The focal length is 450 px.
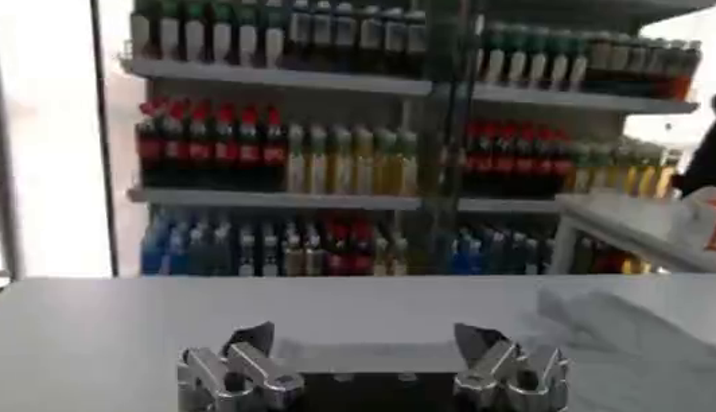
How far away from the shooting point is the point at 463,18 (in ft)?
3.985

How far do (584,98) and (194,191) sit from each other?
129.7 cm

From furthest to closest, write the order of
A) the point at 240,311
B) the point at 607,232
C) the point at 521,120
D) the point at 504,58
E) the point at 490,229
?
the point at 521,120 > the point at 490,229 > the point at 504,58 > the point at 607,232 > the point at 240,311

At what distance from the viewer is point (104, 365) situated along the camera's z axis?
0.405 metres

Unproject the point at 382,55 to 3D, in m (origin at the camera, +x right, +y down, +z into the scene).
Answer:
(0.074, -0.456, 1.376)

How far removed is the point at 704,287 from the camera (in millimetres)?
734

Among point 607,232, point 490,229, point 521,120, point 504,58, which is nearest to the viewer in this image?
point 607,232

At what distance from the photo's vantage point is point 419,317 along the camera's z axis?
0.551 m

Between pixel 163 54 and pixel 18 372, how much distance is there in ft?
3.493

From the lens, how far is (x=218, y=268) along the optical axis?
1.376 m

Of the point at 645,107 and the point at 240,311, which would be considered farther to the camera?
the point at 645,107

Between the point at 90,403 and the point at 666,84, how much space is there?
186.8 centimetres

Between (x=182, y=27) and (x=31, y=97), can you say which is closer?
(x=182, y=27)

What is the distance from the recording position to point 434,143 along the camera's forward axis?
136.7 cm

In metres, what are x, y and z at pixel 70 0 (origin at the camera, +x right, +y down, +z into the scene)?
(-1.110, -0.792, 1.691)

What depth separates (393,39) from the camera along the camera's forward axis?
136.1cm

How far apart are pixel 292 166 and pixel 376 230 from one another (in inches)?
15.26

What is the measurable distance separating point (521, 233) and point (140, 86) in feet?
4.721

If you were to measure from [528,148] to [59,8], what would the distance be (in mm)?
1820

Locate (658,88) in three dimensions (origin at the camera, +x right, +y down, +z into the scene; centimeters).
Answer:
(103.4, -40.3, 157.6)

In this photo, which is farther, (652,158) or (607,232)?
(652,158)

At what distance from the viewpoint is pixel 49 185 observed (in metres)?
1.824

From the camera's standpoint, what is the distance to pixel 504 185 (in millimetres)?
1530
